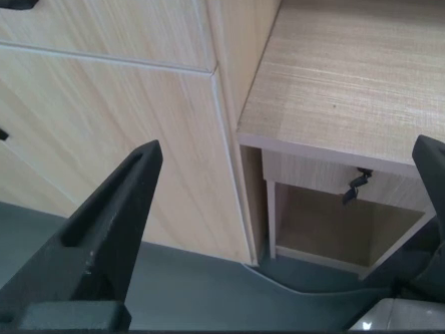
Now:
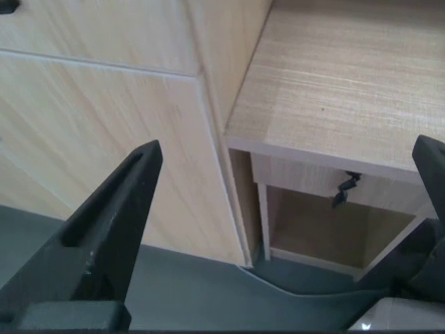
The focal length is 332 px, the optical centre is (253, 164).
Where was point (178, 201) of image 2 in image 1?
[187, 198]
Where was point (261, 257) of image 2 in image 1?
[266, 255]
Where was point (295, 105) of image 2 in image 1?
[306, 102]
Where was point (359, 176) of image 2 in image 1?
[370, 172]
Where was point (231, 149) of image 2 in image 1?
[242, 146]
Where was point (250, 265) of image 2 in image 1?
[255, 263]
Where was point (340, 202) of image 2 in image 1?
[350, 198]
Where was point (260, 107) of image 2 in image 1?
[271, 104]
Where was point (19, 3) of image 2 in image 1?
out of view
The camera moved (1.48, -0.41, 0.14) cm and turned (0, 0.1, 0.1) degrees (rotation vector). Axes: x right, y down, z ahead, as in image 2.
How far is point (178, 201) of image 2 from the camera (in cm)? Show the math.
Same point in image 1: (187, 198)
Lens distortion: small
With the camera's turn undone = (187, 198) rotated by (0, -0.1, -0.1) degrees = (186, 198)
Shift in x = 186 - 178 = 8 px, too small to triangulate
Depth ≈ 60.3 cm
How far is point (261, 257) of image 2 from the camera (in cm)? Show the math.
Same point in image 1: (266, 255)
Lens distortion: small
With the camera's turn undone = (266, 255) rotated by (0, -0.1, -0.1) degrees = (266, 255)
Shift in x = 266 - 261 = 5 px, too small to triangulate
Depth ≈ 101.9 cm
